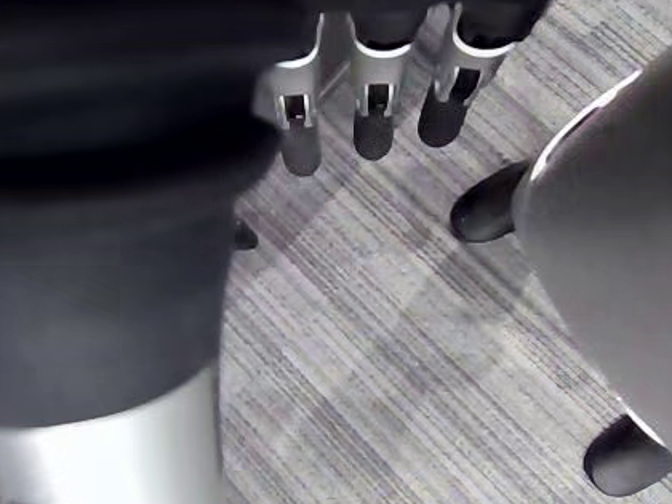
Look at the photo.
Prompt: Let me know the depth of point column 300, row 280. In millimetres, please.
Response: 622mm.

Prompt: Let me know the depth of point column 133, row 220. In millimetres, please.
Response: 61mm.

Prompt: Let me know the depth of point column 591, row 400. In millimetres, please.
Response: 570mm.

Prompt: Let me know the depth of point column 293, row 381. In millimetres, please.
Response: 621mm.

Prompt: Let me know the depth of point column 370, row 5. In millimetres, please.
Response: 72mm.

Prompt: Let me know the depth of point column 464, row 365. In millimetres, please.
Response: 591mm.

